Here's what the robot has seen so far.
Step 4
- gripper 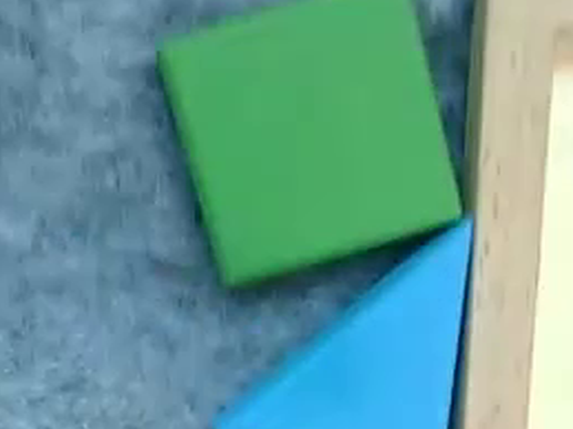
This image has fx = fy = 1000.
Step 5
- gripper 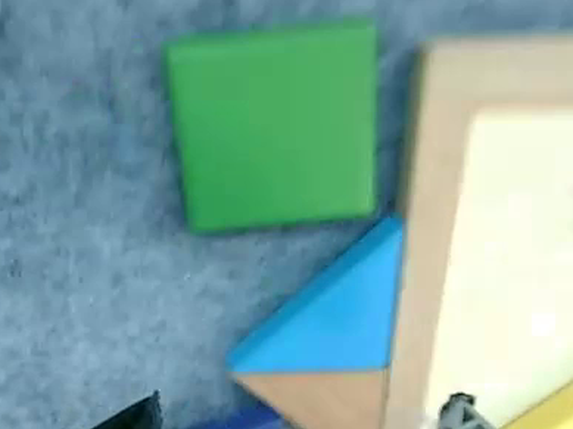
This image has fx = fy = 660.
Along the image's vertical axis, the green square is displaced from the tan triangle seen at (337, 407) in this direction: up.
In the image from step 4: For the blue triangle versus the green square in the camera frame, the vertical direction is down.
